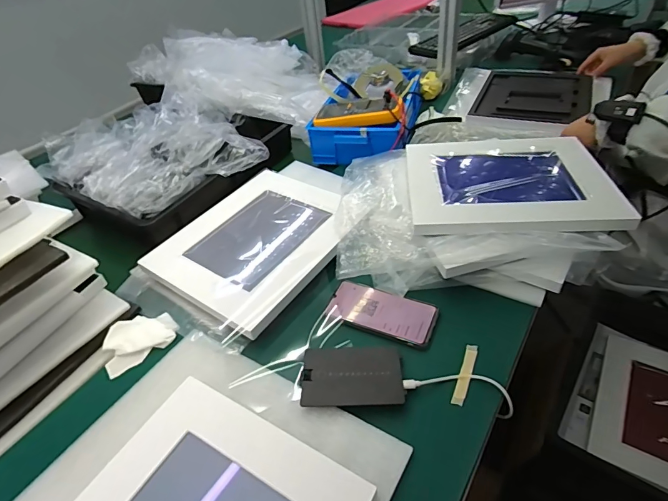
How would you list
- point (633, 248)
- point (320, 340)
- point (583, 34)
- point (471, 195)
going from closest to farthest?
point (320, 340)
point (471, 195)
point (633, 248)
point (583, 34)

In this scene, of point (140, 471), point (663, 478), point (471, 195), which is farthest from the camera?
point (663, 478)

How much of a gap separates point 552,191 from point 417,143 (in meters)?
0.253

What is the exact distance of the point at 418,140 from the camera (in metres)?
0.780

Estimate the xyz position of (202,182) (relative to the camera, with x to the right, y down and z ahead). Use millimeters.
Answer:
(-240, -125, 743)

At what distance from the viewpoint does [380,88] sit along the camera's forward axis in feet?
2.927

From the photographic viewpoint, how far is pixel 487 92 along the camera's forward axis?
995 millimetres

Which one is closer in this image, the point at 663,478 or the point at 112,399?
the point at 112,399

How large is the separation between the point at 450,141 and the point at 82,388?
705 mm

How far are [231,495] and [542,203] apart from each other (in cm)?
53.7

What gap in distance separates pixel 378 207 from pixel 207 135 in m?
0.389

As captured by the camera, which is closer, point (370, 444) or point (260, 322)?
point (370, 444)

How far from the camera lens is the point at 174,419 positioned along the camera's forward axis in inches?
17.54

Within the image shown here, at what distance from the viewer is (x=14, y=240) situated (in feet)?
1.541

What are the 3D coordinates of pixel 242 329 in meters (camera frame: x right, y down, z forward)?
(-0.119, 0.102, 0.528)

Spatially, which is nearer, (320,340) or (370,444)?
(370,444)

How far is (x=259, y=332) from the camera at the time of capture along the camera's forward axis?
0.535m

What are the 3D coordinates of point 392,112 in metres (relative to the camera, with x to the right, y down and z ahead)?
(0.113, -0.268, 0.789)

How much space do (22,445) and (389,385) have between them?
1.410 feet

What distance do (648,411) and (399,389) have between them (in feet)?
2.087

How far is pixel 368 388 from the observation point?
0.465m

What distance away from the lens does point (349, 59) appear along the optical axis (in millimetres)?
1046

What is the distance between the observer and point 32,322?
0.531 meters
